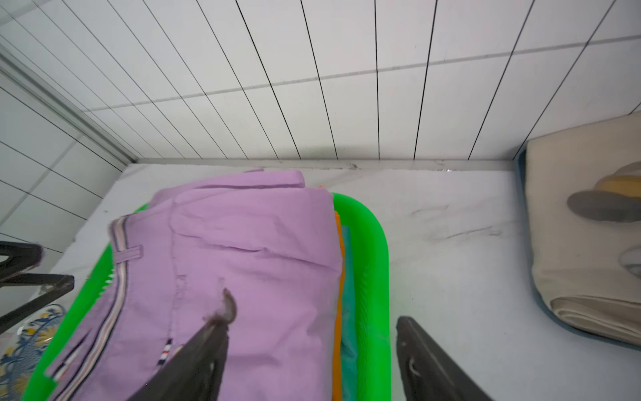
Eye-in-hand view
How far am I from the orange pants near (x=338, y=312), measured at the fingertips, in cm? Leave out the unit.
11.4

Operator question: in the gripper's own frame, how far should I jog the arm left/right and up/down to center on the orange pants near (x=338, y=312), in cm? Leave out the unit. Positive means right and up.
[2.0, -8.4]

